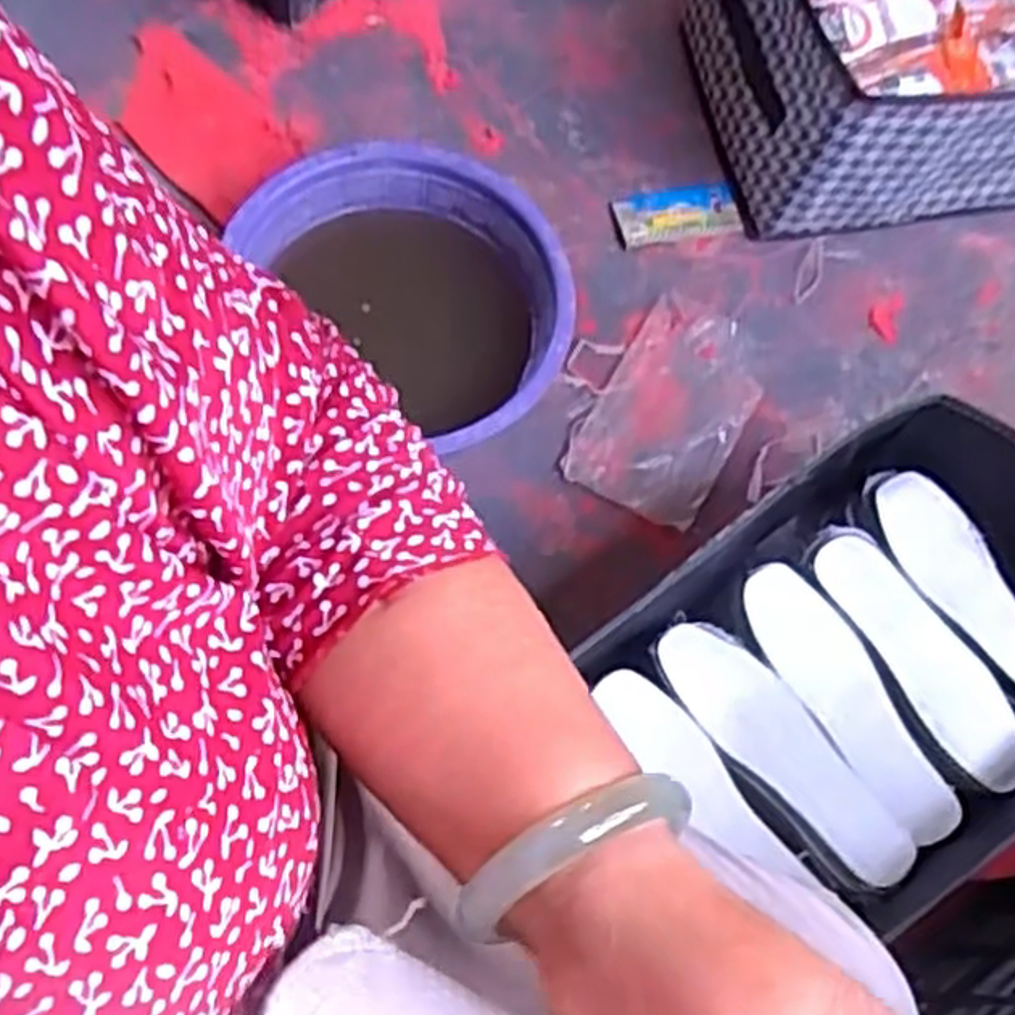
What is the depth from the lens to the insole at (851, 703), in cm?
77.4
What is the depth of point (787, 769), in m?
0.76
